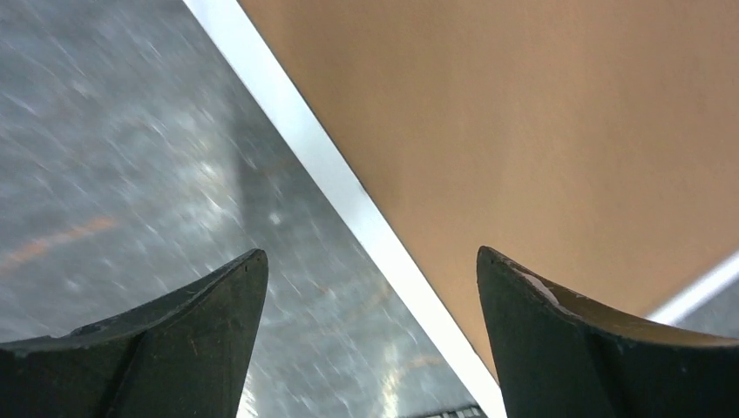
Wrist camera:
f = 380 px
Given the spot at pixel [81, 111] and the spot at pixel [479, 59], return the one farther from the camera.
=> The spot at pixel [479, 59].
Could you check if the spot at pixel [155, 127] is closer to the camera than 10 inches? True or false?
=> True.
Now find how far the spot at pixel [312, 223] is from the spot at pixel [155, 127]. (in inches) Roughly is fine.
=> 4 inches.
Tell me the distance from the viewpoint to the spot at pixel [25, 361]. (in inches) Roughly is fine.
=> 2 inches.
The spot at pixel [567, 92] — depth, in inches? Roughly is fine.
=> 9 inches.
Do you think the spot at pixel [178, 393] or the spot at pixel [312, 223] is closer to the camera?
=> The spot at pixel [178, 393].
need distance the spot at pixel [81, 111] to the spot at pixel [479, 59]
(in inches) Roughly is fine.
=> 8 inches.
